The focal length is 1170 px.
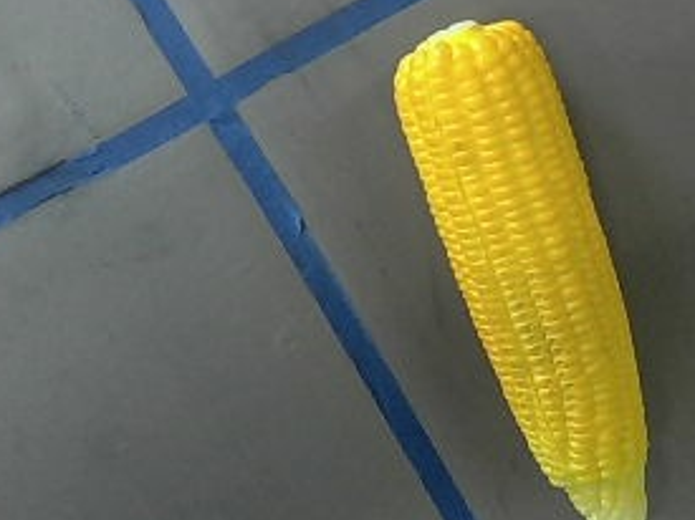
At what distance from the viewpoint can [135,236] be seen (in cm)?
40.2

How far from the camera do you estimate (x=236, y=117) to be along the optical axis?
1.288 ft

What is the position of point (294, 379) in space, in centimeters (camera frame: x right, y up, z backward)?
(-1.8, -4.1, -41.2)

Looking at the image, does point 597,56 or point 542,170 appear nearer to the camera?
point 542,170

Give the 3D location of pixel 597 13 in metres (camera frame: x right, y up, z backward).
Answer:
(0.083, 0.082, -0.381)

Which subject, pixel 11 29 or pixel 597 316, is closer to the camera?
pixel 597 316

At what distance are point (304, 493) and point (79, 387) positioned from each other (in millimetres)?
85

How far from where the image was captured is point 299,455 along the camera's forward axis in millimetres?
418

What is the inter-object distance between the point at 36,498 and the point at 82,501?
1.5cm

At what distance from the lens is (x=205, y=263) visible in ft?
1.325

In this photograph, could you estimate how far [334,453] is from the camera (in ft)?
1.370

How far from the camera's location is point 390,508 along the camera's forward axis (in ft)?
1.383

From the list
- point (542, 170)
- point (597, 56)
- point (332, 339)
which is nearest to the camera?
point (542, 170)

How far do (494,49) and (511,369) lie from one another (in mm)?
102

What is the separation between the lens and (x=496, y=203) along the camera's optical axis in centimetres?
34.9

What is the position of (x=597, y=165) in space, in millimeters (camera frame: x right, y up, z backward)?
(85, 32, -392)

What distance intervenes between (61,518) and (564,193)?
20.9cm

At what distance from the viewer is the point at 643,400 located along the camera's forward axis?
410 mm

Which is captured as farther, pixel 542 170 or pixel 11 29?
pixel 11 29

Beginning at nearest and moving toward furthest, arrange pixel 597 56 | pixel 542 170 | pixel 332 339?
pixel 542 170 → pixel 597 56 → pixel 332 339

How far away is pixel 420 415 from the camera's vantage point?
1.358 feet

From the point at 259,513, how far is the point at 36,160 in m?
0.143

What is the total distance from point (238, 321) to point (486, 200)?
104 mm
